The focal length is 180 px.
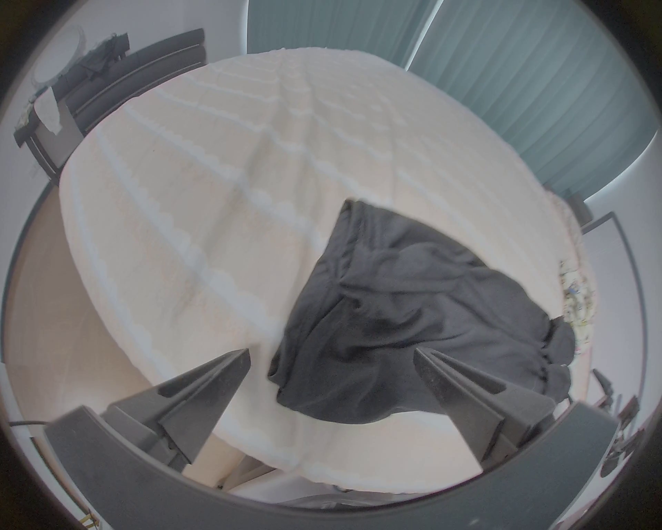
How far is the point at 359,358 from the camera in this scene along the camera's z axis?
116 mm

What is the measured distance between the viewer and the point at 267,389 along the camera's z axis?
103mm

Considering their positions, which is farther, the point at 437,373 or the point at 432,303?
the point at 432,303

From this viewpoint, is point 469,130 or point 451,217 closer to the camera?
point 451,217

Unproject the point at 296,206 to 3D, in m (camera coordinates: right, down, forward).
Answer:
(-0.030, -0.052, 0.155)

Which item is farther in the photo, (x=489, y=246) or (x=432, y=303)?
(x=489, y=246)

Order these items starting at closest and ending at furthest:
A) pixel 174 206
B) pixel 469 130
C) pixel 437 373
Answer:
1. pixel 437 373
2. pixel 174 206
3. pixel 469 130

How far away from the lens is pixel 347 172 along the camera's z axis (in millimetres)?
186

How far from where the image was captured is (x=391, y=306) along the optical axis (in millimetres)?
130

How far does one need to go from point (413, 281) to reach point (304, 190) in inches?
5.04

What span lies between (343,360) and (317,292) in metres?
0.051

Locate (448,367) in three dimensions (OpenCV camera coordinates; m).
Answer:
(0.053, 0.046, 0.064)

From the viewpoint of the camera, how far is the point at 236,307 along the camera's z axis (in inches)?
4.59

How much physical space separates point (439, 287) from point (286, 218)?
15.1 cm

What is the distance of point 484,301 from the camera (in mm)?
159

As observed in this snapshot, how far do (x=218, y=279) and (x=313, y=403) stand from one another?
0.359ft

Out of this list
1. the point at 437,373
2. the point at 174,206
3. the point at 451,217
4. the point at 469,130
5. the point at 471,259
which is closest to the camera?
the point at 437,373

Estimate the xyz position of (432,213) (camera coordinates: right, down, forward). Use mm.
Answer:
(126, -64, 199)

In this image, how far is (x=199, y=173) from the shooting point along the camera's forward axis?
0.146 metres

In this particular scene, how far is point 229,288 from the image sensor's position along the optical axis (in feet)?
0.393

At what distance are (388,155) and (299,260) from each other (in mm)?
196

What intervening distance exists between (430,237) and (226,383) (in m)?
0.198

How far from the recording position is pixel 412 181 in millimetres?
210
